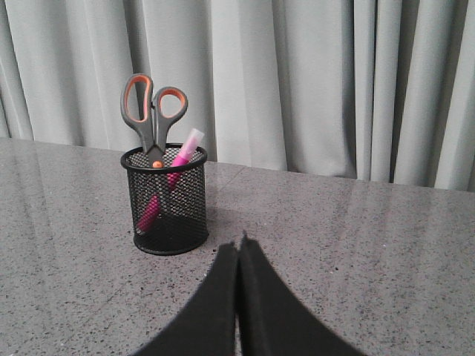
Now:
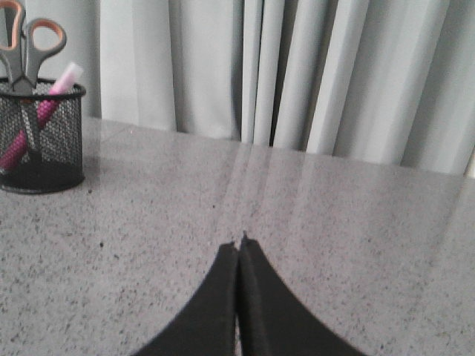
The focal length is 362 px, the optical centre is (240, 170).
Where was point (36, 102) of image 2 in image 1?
[167, 174]
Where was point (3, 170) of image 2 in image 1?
[140, 231]
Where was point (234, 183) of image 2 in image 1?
[355, 235]
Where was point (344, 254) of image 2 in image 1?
out of view
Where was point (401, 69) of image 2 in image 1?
out of view
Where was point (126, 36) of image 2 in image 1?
[237, 85]
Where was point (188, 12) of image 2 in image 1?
[295, 52]
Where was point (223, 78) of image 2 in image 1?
[334, 113]
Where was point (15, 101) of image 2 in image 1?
[150, 173]
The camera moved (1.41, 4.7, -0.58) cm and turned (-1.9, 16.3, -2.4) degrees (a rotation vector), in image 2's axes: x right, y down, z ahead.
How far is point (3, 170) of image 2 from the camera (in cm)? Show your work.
In image 1: (140, 231)
Lens distortion: small
Without the rotation = (140, 231) rotated by (1.9, -16.3, 2.4) degrees = (14, 219)
Shift in y = 219 - 170 = 49 px
Pixels from centre = 219 - 170 = 49 px
Depth = (focal length * move down - pixels from centre * move ahead) / shift = (362 * 4.7 - 49 * (-0.58)) / 49 = (1701.4 - (-28.42)) / 49 = 1729.82 / 49 = 35.3 cm
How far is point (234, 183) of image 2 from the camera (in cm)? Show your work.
In image 1: (355, 235)
Lens distortion: small
Without the rotation = (355, 235) rotated by (1.9, -16.3, 2.4) degrees = (246, 222)
Shift in y = 222 - 183 = 39 px
Pixels from centre = 222 - 170 = 52 px
Depth = (focal length * move down - pixels from centre * move ahead) / shift = (362 * 4.7 - 52 * (-0.58)) / 39 = (1701.4 - (-30.16)) / 39 = 1731.56 / 39 = 44.4 cm
